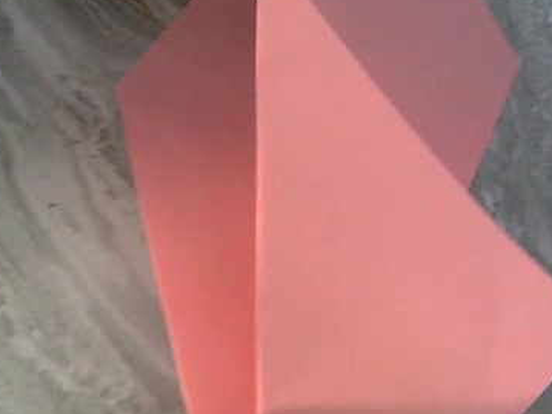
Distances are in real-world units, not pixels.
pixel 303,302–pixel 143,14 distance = 0.101 m
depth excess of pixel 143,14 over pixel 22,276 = 0.040 m
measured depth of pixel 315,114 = 0.121 m
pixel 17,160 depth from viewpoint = 0.141 m
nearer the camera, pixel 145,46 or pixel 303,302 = pixel 303,302
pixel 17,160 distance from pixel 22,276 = 0.029 m
